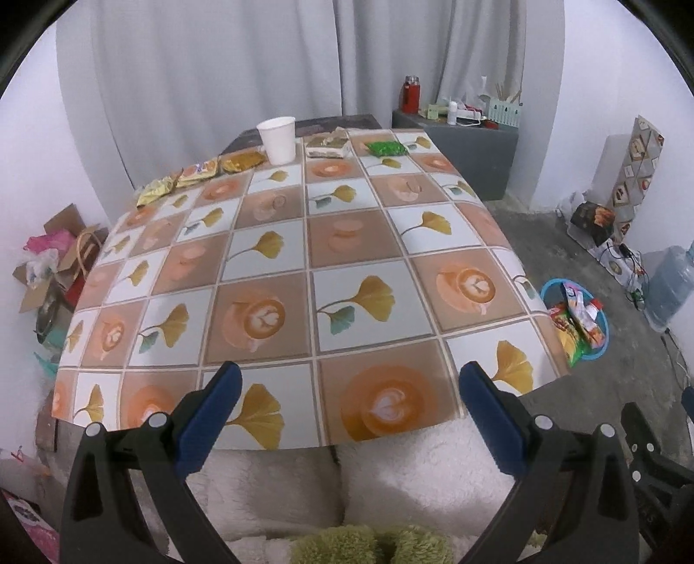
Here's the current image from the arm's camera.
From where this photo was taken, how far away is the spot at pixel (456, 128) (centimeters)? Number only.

88.5

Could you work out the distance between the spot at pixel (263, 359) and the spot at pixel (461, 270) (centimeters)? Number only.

20.5

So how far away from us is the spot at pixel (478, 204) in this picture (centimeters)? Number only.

34.9

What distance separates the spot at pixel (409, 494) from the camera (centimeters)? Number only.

15.5

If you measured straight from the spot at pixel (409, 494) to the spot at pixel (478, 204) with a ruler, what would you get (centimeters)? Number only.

37.4

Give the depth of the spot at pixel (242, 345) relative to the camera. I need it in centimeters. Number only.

21.4

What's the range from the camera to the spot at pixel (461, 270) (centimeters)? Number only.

25.4

